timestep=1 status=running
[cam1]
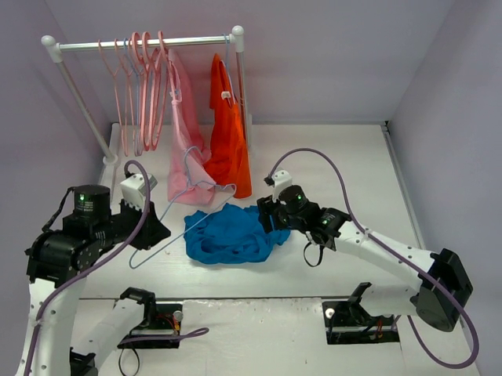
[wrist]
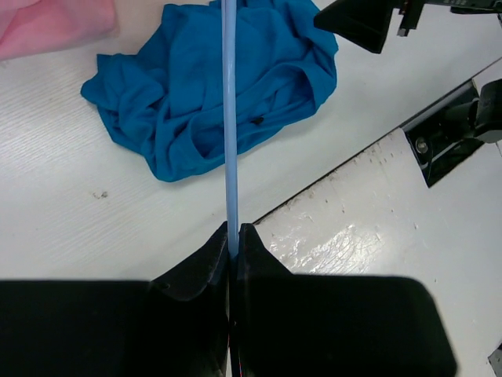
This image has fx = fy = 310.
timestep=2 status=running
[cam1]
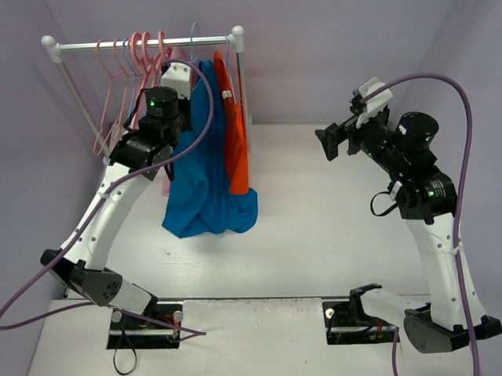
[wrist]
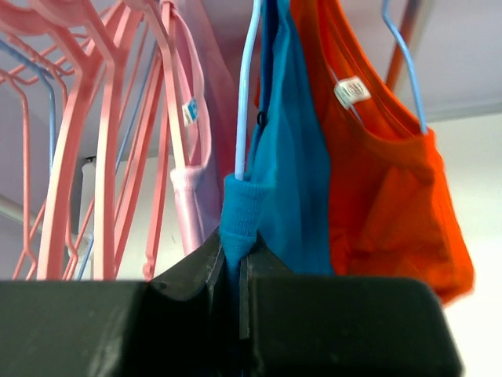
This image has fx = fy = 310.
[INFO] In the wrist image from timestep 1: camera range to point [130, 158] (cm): 39.8
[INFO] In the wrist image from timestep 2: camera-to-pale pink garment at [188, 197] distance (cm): 19.0
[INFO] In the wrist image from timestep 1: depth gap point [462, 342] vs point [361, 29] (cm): 29.9
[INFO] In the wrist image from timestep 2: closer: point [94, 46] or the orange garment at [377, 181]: point [94, 46]
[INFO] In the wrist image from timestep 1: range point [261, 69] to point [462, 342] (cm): 64.3
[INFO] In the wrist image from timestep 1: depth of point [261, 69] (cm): 39.1
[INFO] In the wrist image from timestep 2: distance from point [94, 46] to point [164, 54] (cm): 5.4
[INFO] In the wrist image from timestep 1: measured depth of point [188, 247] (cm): 42.5
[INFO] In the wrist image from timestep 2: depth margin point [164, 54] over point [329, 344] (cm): 21.4
